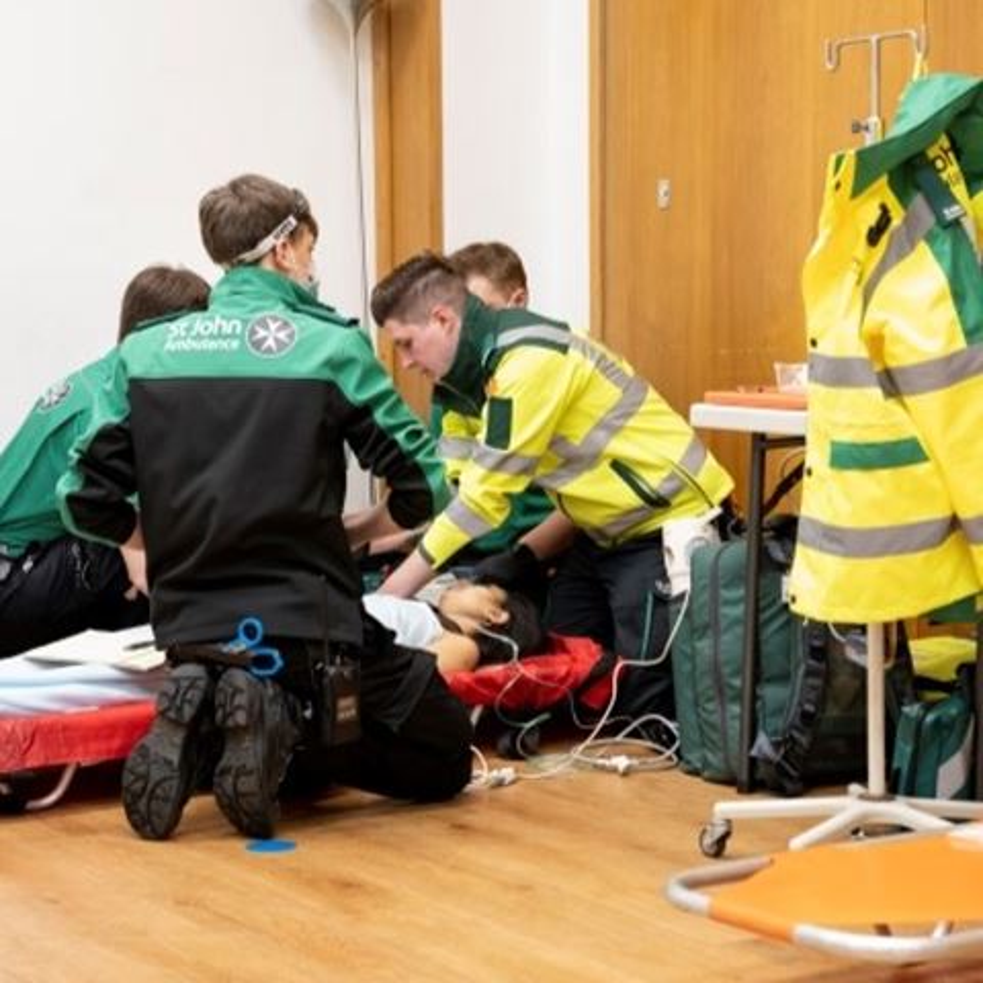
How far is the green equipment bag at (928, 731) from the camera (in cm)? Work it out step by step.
Opposite edges: (962, 665), (952, 799)
Real size across the view ≈ 22.8 cm
Apparent size = √((962 - 952)² + (799 - 665)²) = 134 px
Focal length ≈ 2150 px
Distance from the camera = focal length × real size / apparent size = 2150 × 22.8 / 134 = 365.8 cm
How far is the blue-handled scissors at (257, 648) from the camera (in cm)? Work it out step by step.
Opposite edges: (240, 622), (274, 677)
Real size across the view ≈ 11.1 cm
Apparent size = √((274 - 240)² + (677 - 622)²) = 65 px
Distance from the camera = focal length × real size / apparent size = 2150 × 11.1 / 65 = 367.2 cm
